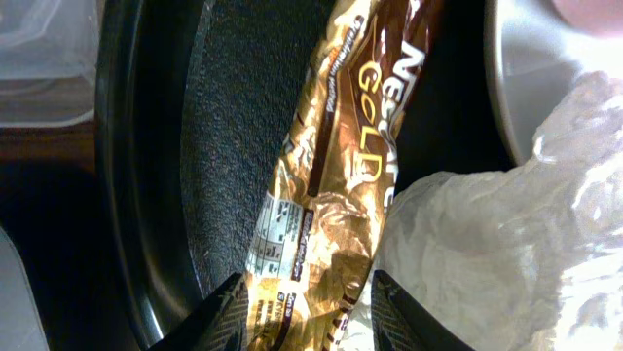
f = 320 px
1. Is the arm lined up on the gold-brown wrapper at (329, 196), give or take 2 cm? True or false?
false
